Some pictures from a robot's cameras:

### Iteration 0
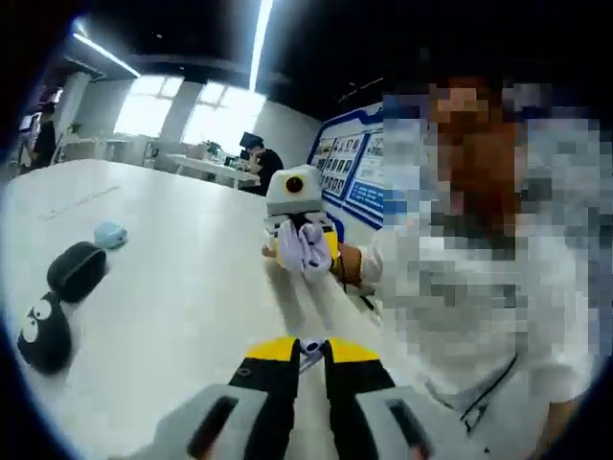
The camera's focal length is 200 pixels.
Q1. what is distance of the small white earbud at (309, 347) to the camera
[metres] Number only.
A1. 0.110

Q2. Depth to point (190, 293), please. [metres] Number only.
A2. 0.190

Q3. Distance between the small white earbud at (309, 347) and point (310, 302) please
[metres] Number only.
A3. 0.161

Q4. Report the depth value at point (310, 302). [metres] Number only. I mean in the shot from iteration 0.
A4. 0.271

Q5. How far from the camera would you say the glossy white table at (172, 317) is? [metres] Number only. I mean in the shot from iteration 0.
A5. 0.149


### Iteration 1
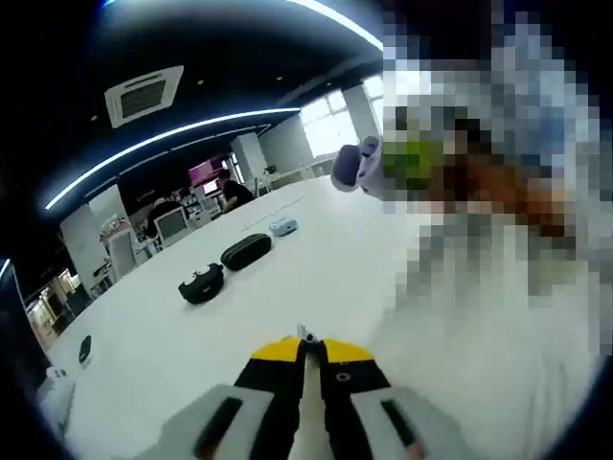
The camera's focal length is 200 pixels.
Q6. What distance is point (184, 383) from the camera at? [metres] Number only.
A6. 0.117

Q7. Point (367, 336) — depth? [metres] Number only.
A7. 0.124

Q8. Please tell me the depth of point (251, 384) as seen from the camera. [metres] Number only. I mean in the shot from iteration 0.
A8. 0.062

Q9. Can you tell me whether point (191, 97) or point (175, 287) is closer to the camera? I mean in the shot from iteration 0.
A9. point (175, 287)

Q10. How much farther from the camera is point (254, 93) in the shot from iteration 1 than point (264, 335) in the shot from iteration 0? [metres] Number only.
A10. 2.836

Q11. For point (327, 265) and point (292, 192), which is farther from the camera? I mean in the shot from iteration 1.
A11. point (292, 192)

